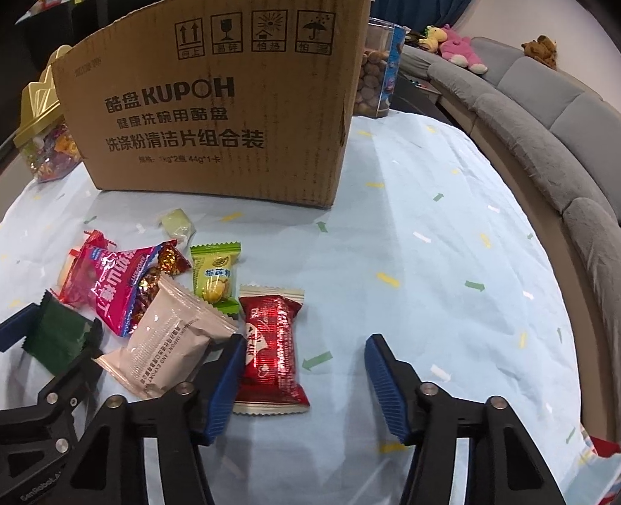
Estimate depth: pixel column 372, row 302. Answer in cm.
14.0 cm

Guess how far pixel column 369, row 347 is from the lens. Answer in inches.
4.3 in

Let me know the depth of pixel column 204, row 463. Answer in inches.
3.2 in

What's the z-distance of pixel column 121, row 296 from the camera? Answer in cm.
10.8 cm

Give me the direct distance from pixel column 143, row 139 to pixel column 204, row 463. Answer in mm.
201 mm

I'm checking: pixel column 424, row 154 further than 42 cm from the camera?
no

